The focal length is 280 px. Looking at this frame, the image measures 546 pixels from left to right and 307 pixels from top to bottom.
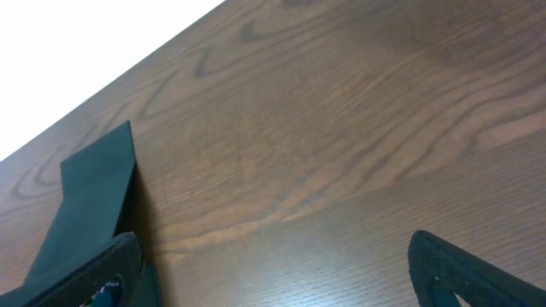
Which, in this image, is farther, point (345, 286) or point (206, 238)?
point (206, 238)

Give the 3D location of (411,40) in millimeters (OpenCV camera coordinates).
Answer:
(159, -126, 310)

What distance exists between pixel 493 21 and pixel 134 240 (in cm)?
36.8

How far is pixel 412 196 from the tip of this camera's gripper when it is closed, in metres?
0.241

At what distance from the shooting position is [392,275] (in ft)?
0.927

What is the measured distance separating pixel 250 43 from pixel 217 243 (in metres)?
0.286

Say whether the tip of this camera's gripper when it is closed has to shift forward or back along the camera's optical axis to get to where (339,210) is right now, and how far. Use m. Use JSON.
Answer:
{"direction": "forward", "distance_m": 0.220}

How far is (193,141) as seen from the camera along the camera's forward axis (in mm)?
419

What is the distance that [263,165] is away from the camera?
36.4 centimetres

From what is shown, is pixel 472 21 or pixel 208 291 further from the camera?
pixel 208 291

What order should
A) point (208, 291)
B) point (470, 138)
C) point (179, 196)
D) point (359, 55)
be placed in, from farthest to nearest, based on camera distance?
point (179, 196)
point (208, 291)
point (359, 55)
point (470, 138)

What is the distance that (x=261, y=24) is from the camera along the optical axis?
1.311ft

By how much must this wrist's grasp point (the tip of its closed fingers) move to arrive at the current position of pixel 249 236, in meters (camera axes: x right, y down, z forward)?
(-0.027, 0.074, 0.262)

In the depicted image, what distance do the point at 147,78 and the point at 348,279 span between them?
443mm

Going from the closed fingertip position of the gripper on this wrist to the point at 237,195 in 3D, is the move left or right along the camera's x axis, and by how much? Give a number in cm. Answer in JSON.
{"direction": "left", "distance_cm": 4.4}

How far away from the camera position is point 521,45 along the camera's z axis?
266mm

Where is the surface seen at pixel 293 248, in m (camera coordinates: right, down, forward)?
(0.028, 0.115, 0.330)

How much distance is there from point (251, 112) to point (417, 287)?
12.53 inches

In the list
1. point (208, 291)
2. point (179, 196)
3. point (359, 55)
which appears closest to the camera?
point (359, 55)

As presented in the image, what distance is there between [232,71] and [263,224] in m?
0.224

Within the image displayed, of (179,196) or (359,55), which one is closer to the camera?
(359,55)

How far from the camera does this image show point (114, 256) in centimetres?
8.0

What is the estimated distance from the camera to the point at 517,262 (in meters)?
0.244

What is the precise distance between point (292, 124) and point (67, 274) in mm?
308

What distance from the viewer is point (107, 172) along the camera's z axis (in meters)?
0.489

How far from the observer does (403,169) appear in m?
0.293

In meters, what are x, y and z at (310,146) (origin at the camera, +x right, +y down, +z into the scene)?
(0.049, -0.007, 0.341)
